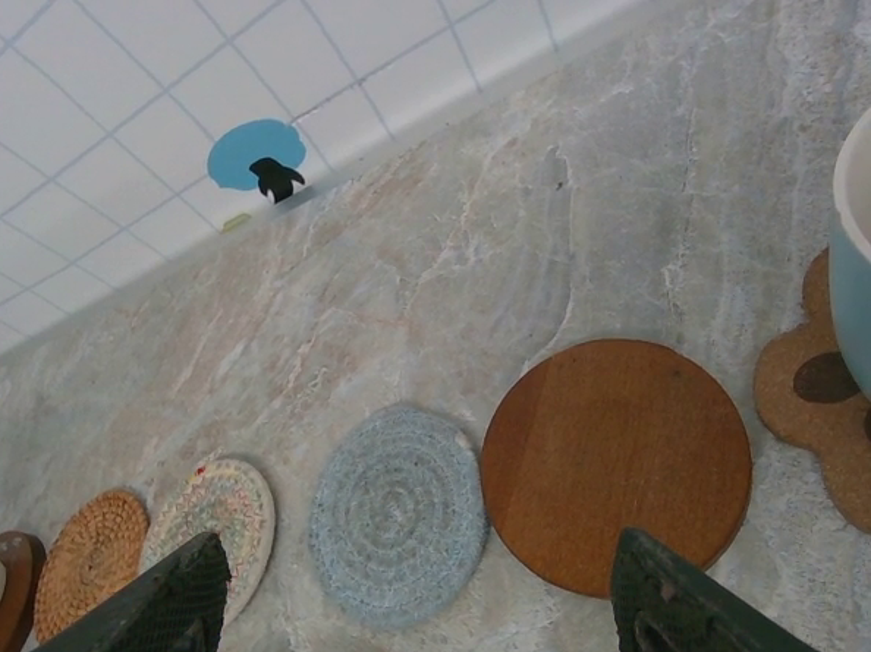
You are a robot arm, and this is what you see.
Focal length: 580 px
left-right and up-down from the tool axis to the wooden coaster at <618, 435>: right: 0.08 metres / down: 0.06 metres
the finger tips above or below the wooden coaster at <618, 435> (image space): below
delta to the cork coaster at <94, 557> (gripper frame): left: 0.22 metres / down: 0.22 metres / forward: 0.21 metres
